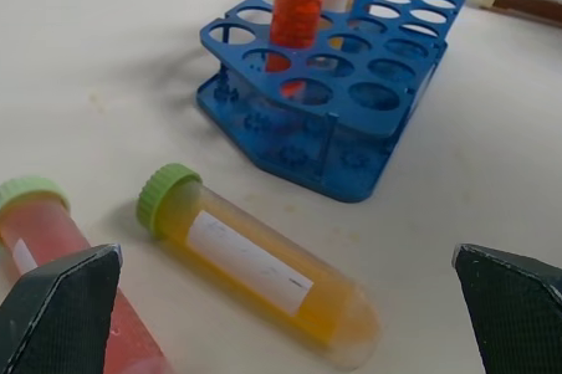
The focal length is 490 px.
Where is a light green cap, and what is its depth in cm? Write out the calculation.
Pixel: (172, 174)
Endpoints: (141, 222), (185, 167)
Size in the image = sqrt((185 - 141)^2 + (222 - 167)^2) = 70 px
Real size ≈ 3.2 cm
Depth = focal length * real size / size in the image = 490 * 3.2 / 70 = 22.4 cm
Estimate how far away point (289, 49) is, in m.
0.289
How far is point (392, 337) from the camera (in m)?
0.194
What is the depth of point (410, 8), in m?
0.344
